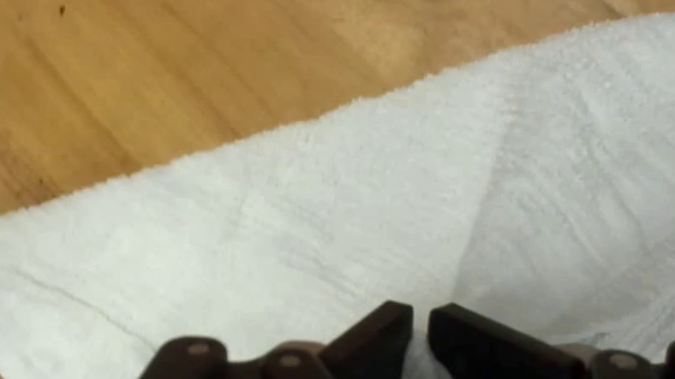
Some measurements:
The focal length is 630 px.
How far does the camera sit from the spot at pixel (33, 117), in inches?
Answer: Roughly 13.0 in.
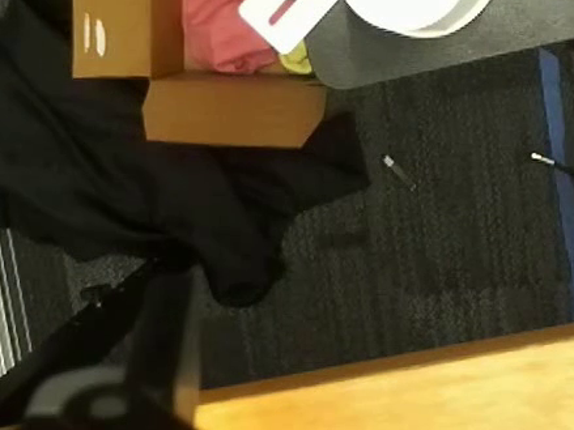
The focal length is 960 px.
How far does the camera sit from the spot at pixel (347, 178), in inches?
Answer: Roughly 53.9 in.
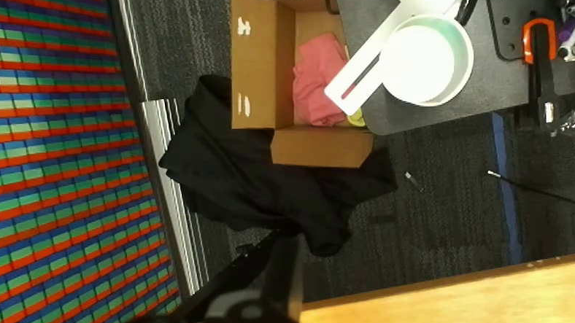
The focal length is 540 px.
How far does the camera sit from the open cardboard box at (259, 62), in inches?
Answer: Roughly 47.9 in.
